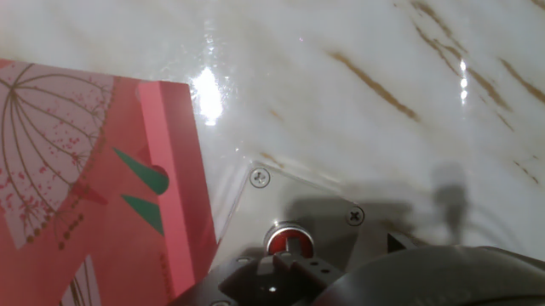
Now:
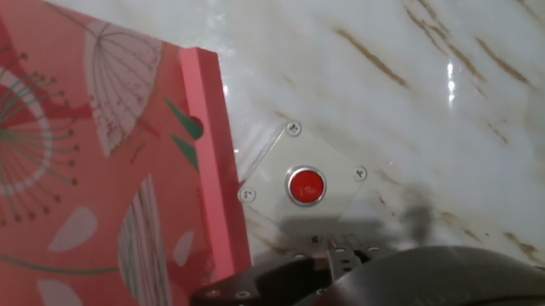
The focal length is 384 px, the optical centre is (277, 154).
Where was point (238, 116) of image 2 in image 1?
[215, 158]
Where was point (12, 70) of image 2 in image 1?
out of view
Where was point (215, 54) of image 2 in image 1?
[186, 86]
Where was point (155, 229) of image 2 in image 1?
out of view
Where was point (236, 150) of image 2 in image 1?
[212, 200]
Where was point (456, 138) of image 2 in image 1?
[476, 180]
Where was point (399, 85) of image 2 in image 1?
[408, 117]
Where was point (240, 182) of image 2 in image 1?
[217, 241]
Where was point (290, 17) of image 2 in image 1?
[276, 39]
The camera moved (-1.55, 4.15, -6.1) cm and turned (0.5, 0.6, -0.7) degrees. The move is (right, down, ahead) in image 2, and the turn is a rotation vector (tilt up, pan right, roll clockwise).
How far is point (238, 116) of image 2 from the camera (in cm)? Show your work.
In image 1: (215, 158)
Lens distortion: small
With the camera's turn undone = (215, 158) rotated by (-0.5, -0.6, 0.7) degrees = (211, 161)
Shift in y = 161 - 116 = 45 px
Pixels from centre = 161 - 154 = 7 px
Depth = (focal length * move down - pixels from centre * move ahead) / shift = (384 * 4.15 - 7 * (-6.1)) / 45 = (1593.6 - (-42.7)) / 45 = 1636.3 / 45 = 36.4 cm
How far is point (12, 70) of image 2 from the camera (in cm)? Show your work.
In image 1: out of view, so can't triangulate
Depth ~ 18.6 cm
